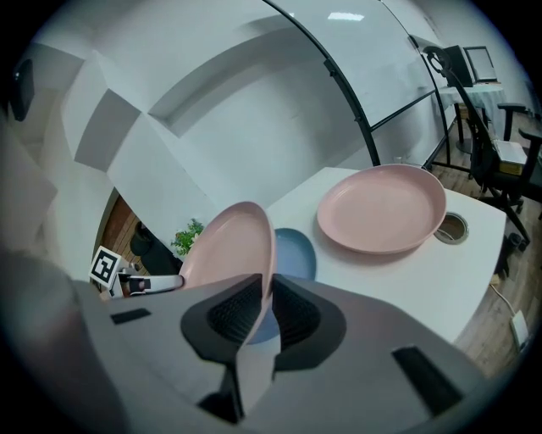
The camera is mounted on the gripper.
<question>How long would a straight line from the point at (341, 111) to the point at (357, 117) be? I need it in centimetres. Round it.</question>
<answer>The straight-line distance between the point at (341, 111) and the point at (357, 117) is 36 cm.</answer>
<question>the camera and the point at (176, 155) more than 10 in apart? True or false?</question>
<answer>True.</answer>
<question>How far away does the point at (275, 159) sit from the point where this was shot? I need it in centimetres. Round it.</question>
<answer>From the lens, the point at (275, 159) is about 69 cm away.</answer>
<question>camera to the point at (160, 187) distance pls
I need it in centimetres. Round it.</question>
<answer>In camera coordinates, the point at (160, 187) has a depth of 48 cm.</answer>
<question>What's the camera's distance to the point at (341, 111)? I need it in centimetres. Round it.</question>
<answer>Along the camera's viewing axis, the point at (341, 111) is 61 cm out.</answer>
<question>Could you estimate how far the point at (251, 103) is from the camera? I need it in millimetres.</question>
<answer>From the viewpoint of this photo, the point at (251, 103) is 557 mm away.</answer>
